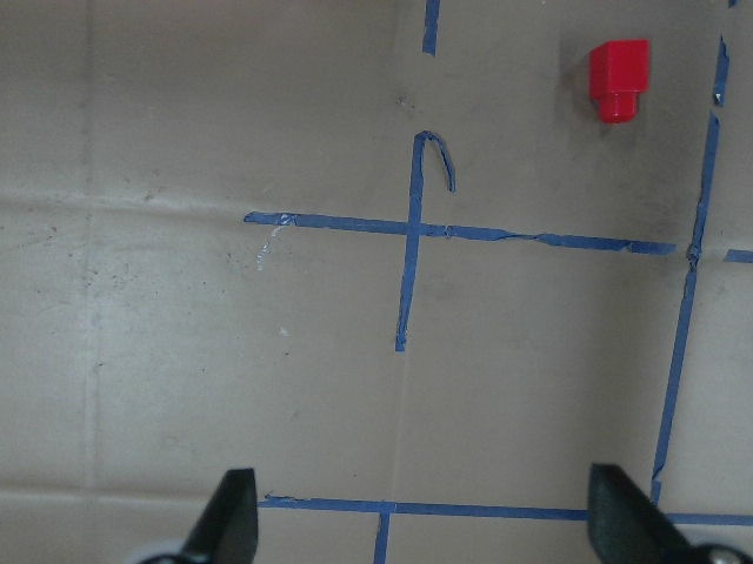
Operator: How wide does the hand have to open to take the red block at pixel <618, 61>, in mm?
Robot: About 41 millimeters, judging by the image.
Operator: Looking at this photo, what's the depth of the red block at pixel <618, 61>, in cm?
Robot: About 39.9 centimeters.
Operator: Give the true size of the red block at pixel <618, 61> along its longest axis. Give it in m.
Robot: 0.058 meters end to end.
